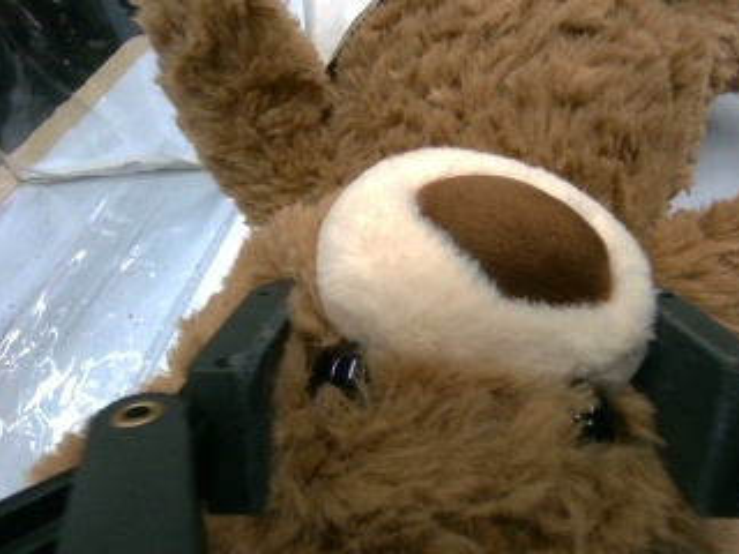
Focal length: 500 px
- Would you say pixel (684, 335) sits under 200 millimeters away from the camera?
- yes
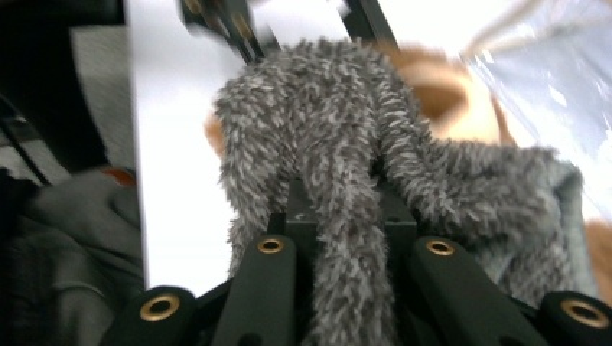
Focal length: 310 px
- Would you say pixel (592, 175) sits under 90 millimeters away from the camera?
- no
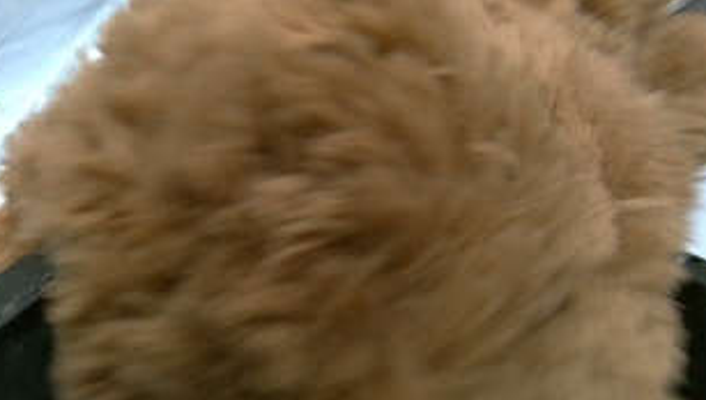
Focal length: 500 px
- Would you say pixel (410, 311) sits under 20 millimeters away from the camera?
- no
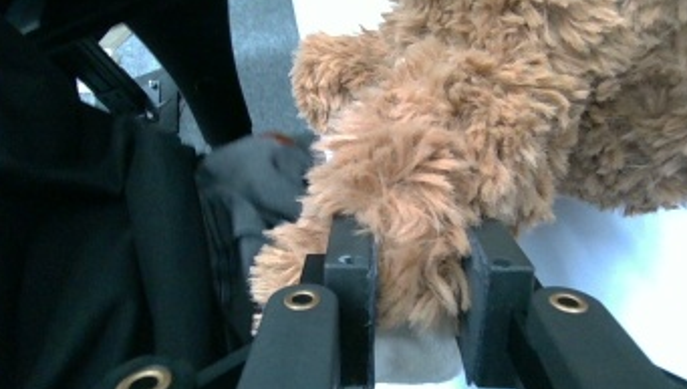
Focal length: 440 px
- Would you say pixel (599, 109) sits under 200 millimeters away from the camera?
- yes
